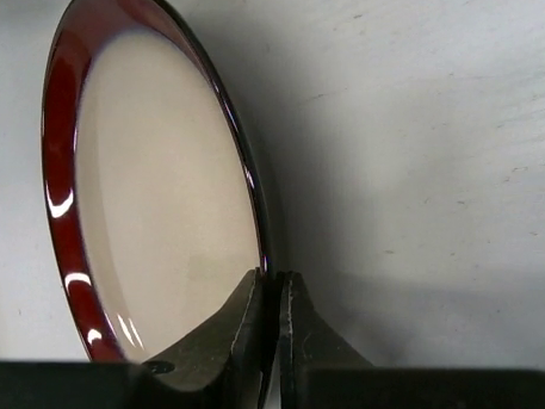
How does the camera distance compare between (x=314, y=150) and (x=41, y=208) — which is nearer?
(x=314, y=150)

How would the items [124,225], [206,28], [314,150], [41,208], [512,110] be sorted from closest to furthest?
[512,110] → [314,150] → [206,28] → [124,225] → [41,208]

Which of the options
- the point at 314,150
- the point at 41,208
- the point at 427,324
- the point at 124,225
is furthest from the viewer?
the point at 41,208

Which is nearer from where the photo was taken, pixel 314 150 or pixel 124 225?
pixel 314 150

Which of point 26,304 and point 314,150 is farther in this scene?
point 26,304

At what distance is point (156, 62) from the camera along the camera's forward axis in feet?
0.65

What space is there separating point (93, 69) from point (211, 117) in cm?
8.7

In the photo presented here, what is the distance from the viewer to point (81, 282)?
27.5 cm

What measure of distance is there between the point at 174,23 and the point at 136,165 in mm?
90

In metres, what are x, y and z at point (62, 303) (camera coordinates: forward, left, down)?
(0.336, 0.150, 0.071)

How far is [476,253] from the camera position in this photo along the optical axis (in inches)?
5.13

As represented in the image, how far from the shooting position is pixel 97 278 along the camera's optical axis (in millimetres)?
269

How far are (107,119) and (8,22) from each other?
177mm

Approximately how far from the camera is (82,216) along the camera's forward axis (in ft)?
0.89

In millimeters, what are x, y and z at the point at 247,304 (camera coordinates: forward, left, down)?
(110, 6, 24)

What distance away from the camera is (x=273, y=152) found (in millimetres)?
181

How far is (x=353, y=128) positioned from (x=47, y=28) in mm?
243

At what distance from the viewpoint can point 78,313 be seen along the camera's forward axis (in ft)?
0.90

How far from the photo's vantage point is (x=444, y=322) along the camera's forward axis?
0.14 metres

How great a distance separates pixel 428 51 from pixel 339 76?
1.25 inches

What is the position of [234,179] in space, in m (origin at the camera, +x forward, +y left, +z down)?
(0.177, 0.014, -0.009)

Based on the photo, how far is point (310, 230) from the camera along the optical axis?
17.2 cm

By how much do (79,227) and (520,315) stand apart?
0.24 metres
